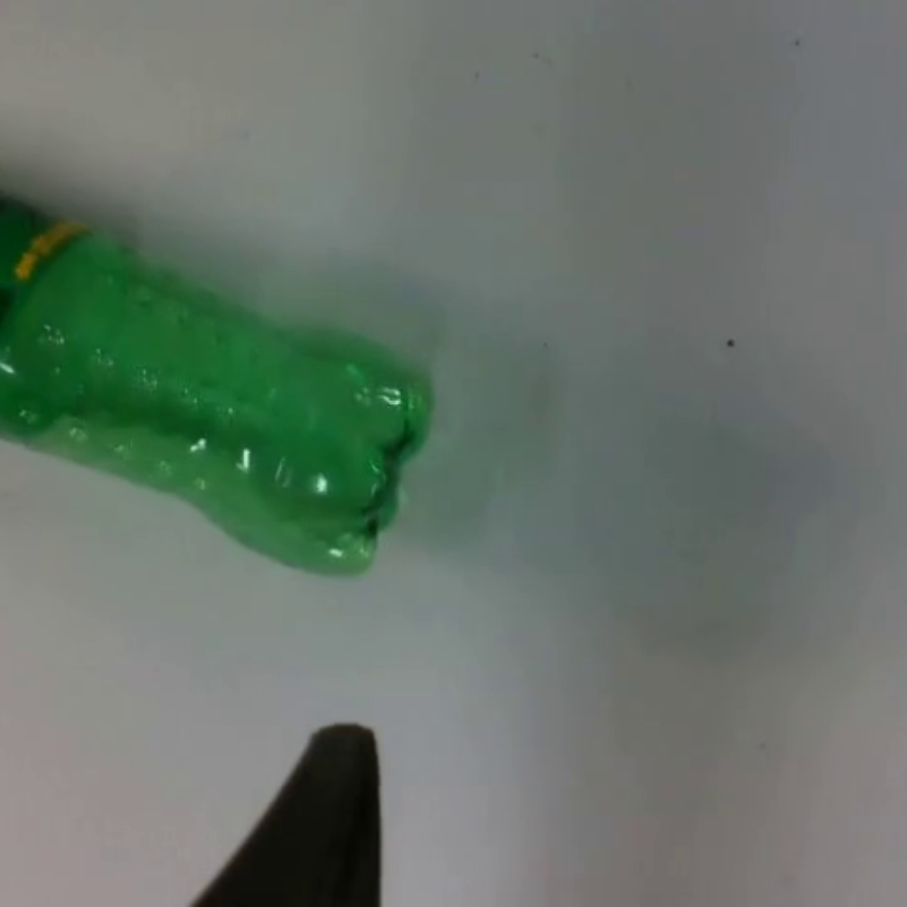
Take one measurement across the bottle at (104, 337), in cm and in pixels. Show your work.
Real size ≈ 5.7 cm
Edge pixels: (56, 453), (139, 256)
Size in the image = sqrt((139 - 56)^2 + (453 - 256)^2) = 214 px
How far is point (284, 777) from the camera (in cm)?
32.4
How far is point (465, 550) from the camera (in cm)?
32.7
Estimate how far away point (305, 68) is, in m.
0.34
